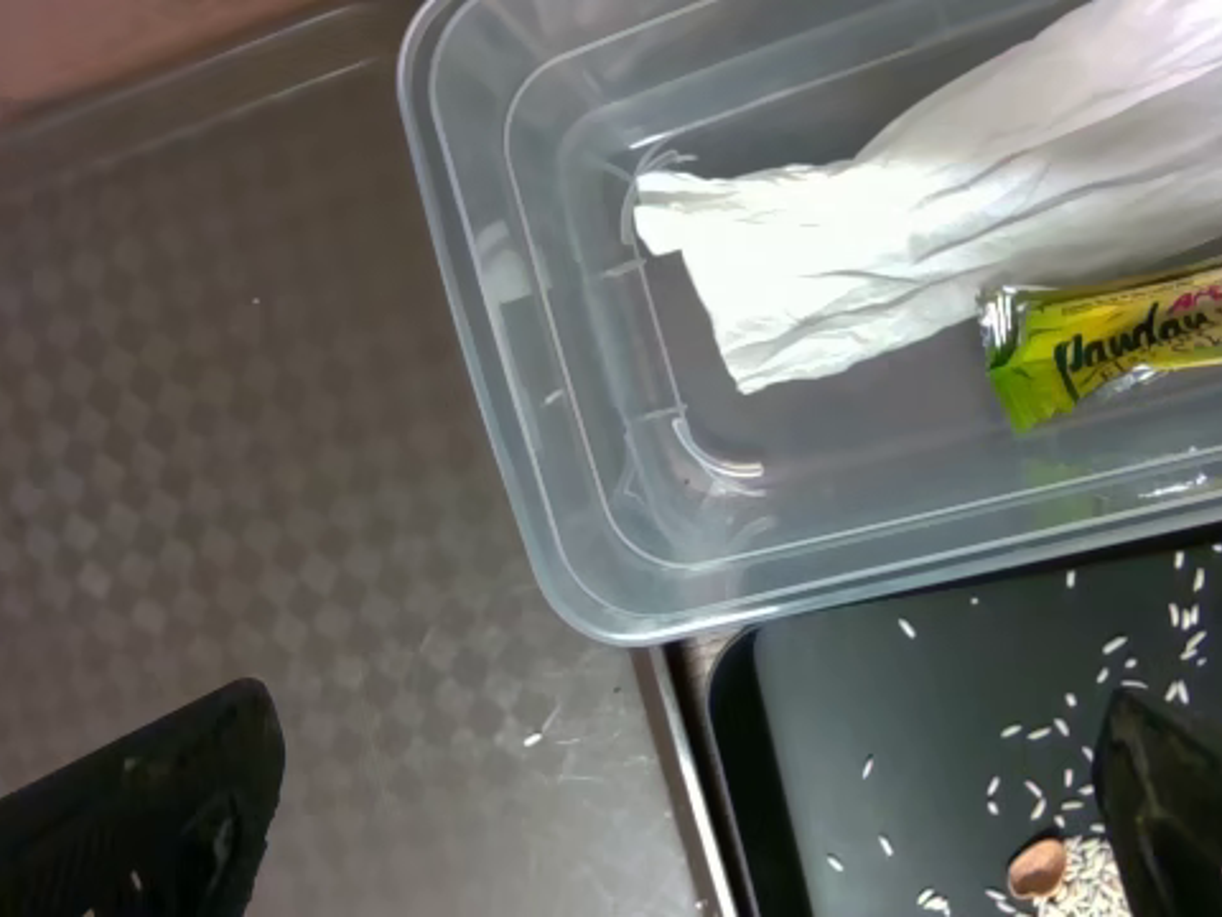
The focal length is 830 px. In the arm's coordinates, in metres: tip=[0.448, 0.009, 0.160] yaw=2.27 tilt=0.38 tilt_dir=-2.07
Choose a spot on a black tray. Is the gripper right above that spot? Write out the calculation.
Black tray: at (833, 691)
Going straight down, the gripper lands at: (728, 612)
Offset right in the picture ~ 0.024 m
Offset up in the picture ~ -0.052 m
Picture right, in the arm's axes = (cos(yaw), sin(yaw)) = (cos(2.27), sin(2.27)) = (-0.644, 0.765)
Picture up, in the arm's axes = (-sin(yaw), cos(yaw)) = (-0.765, -0.644)
Move = offset right * picture right + offset up * picture up = 0.024 * (-0.644, 0.765) + (-0.052) * (-0.765, -0.644) = (0.024, 0.052) m
Target = tip + move = (0.448, 0.009) + (0.024, 0.052) = (0.472, 0.061) m
Length of the move = sqrt(0.024**2 + 0.052**2) = 0.057 m
Lined up (within 0.02 m)? 0.057 >= 0.02, so no
